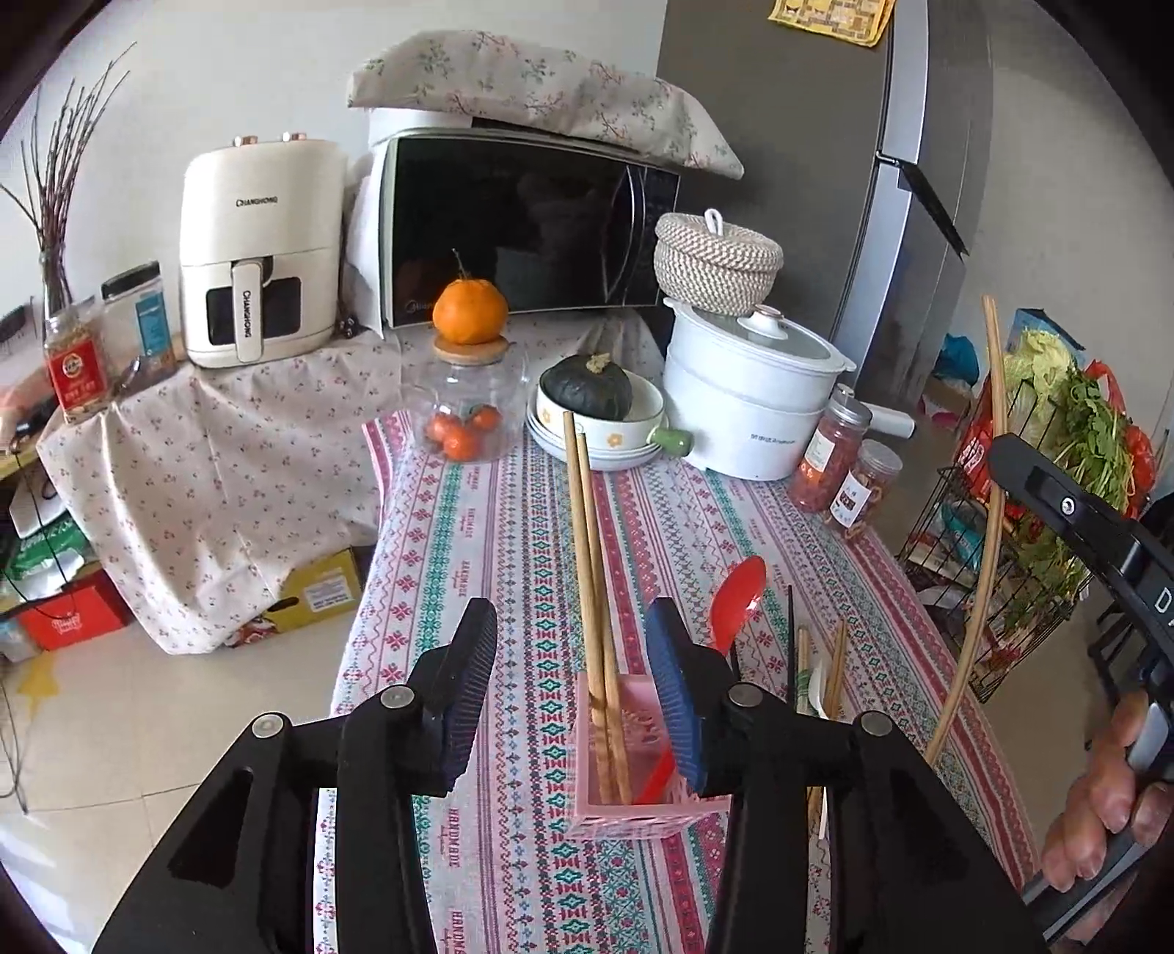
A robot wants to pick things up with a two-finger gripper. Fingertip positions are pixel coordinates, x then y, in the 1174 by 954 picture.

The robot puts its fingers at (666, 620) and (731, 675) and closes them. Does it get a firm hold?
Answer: No

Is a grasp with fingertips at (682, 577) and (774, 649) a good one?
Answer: Yes

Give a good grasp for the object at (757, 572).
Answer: [[697, 589], [761, 634]]

